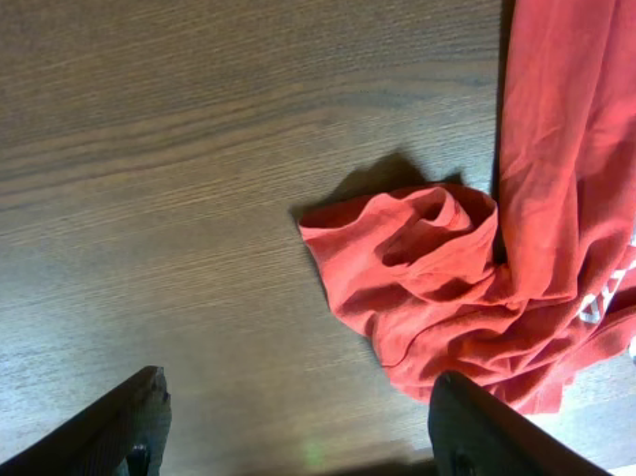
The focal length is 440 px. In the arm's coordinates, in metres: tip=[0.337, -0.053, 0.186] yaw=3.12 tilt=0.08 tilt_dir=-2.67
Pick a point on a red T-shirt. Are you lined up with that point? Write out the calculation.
Red T-shirt: pixel (620, 135)
Where the gripper would land: (279, 164)
Error right in the picture ~ 0.209 m
Error up in the picture ~ 0.020 m
Picture right, in the arm's axes = (cos(yaw), sin(yaw)) = (cos(3.12), sin(3.12)) = (-1.000, 0.022)
Picture up, in the arm's axes = (-sin(yaw), cos(yaw)) = (-0.022, -1.000)
Move = error right * picture right + error up * picture up = 0.209 * (-1.000, 0.022) + 0.020 * (-0.022, -1.000) = (-0.209, -0.015) m
Target = tip + move = (0.337, -0.053) + (-0.209, -0.015) = (0.128, -0.068) m
Length of the move = sqrt((-0.209)**2 + (-0.015)**2) = 0.210 m
Lined up (within 0.02 m)? 0.210 >= 0.02, so no
